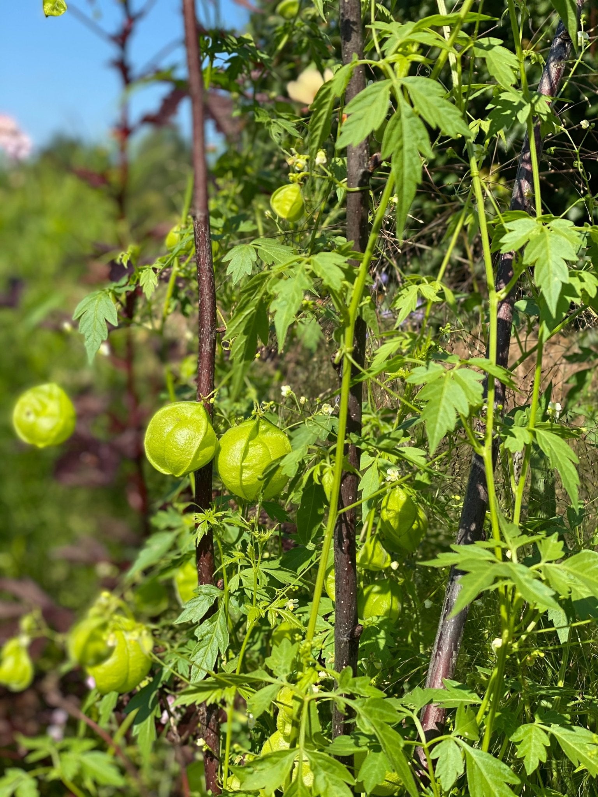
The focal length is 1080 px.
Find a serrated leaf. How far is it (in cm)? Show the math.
Pixel: (404, 158)
Endpoints: (400, 239), (406, 102)
Apparent span = √((406 - 400)² + (239 - 102)²) = 137 px
Physical span ≈ 4.3 cm
Depth = focal length × physical span / apparent span = 1080 × 4.3 / 137 = 33.9 cm
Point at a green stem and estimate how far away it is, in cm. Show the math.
Pixel: (343, 400)
Endpoints: (308, 642), (391, 174)
Apparent span = √((391 - 308)² + (642 - 174)²) = 475 px
Physical span ≈ 16.4 cm
Depth = focal length × physical span / apparent span = 1080 × 16.4 / 475 = 37.3 cm
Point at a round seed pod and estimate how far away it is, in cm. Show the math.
Pixel: (253, 459)
Endpoints: (248, 500), (257, 418)
Apparent span = √((257 - 248)² + (500 - 418)²) = 82 px
Physical span ≈ 3.2 cm
Depth = focal length × physical span / apparent span = 1080 × 3.2 / 82 = 42.1 cm
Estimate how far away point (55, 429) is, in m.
0.493
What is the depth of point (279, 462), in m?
0.414
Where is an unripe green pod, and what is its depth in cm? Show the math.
Pixel: (124, 657)
Endpoints: (107, 693), (139, 623)
Apparent span = √((139 - 107)² + (693 - 623)²) = 77 px
Physical span ≈ 3.2 cm
Depth = focal length × physical span / apparent span = 1080 × 3.2 / 77 = 44.9 cm
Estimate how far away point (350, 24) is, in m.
0.383
